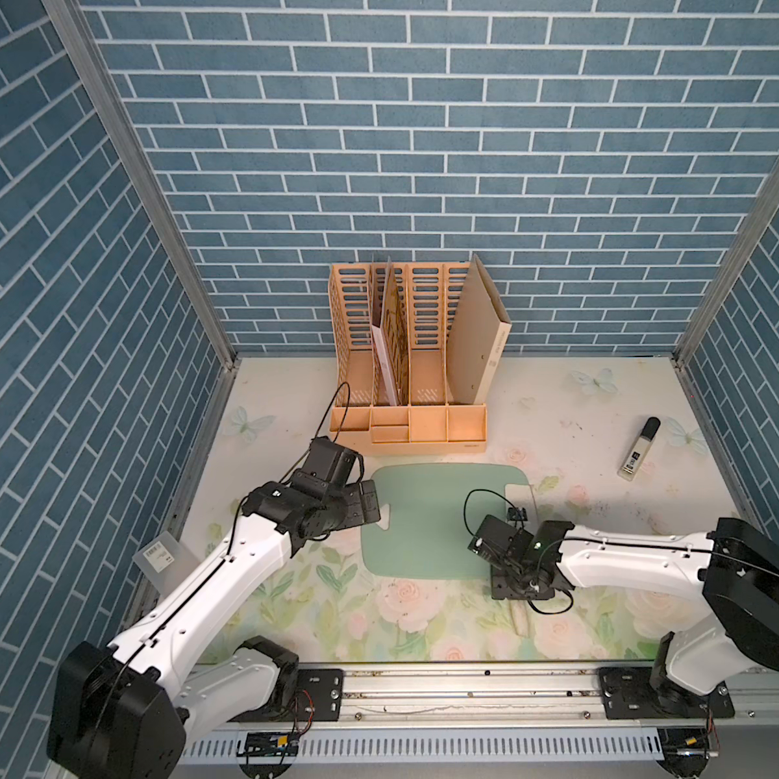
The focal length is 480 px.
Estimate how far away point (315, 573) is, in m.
0.880
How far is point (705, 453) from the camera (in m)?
1.058
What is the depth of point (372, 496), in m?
0.753
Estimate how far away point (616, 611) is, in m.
0.840
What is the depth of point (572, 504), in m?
0.971
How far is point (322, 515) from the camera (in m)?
0.595
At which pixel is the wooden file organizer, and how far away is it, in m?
(391, 356), 0.952 m
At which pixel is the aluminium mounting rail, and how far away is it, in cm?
(539, 719), 74.2 cm
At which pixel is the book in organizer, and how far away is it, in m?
(389, 339), 0.911 m
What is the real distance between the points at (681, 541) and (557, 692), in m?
0.421
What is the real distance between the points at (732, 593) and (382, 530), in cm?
63.0
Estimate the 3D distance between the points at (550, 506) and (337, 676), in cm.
49.5
